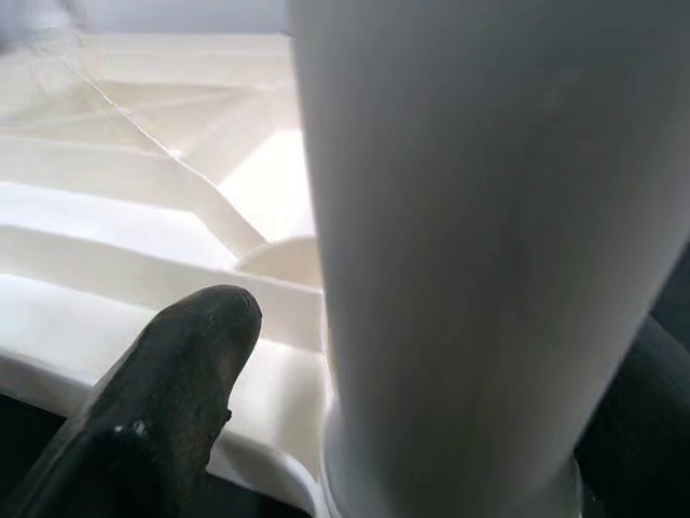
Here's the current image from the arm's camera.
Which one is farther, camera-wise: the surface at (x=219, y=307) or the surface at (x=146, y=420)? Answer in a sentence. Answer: Checking the surface at (x=219, y=307) against the surface at (x=146, y=420), the farther from the camera turns out to be the surface at (x=219, y=307).
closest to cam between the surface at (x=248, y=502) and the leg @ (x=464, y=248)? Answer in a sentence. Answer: Out of the surface at (x=248, y=502) and the leg @ (x=464, y=248), closest to the camera is the leg @ (x=464, y=248).
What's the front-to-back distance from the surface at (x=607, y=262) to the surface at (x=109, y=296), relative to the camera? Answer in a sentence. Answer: How much farther the surface at (x=109, y=296) is than the surface at (x=607, y=262) from the camera: 120 mm.
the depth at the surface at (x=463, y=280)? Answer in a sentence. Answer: The z-distance from the camera to the surface at (x=463, y=280) is 47 mm.
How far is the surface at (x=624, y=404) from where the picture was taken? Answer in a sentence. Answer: Along the camera's viewing axis, the surface at (x=624, y=404) is 60 mm out.
